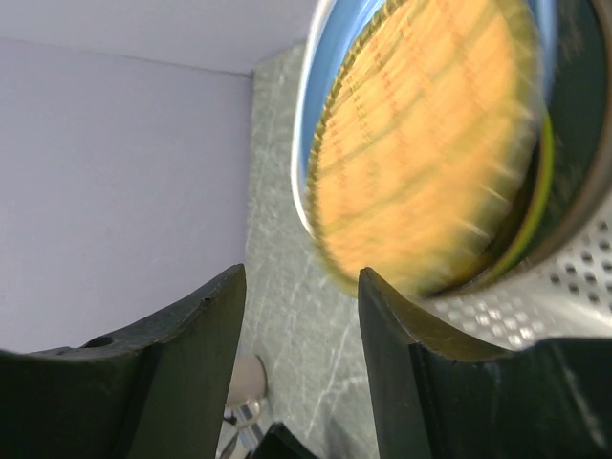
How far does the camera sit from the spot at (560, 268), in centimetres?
24.3
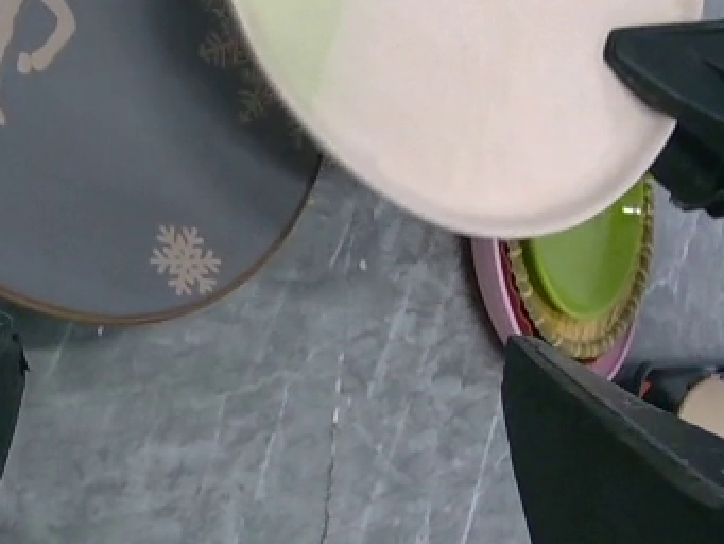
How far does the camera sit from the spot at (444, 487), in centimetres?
42.6
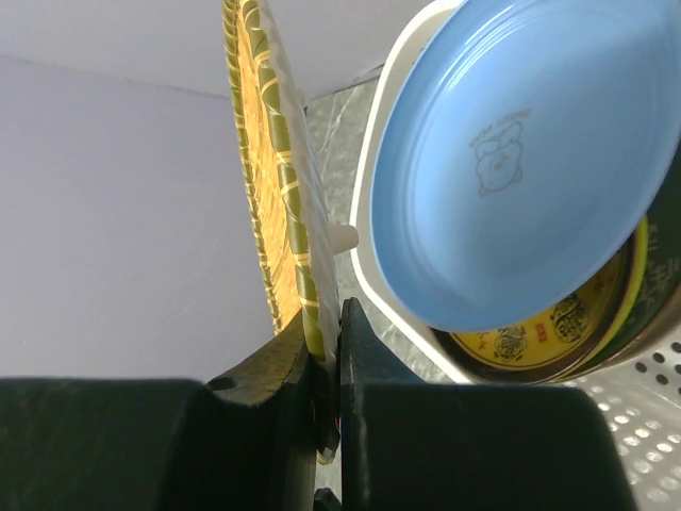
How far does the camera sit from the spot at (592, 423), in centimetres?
3.2
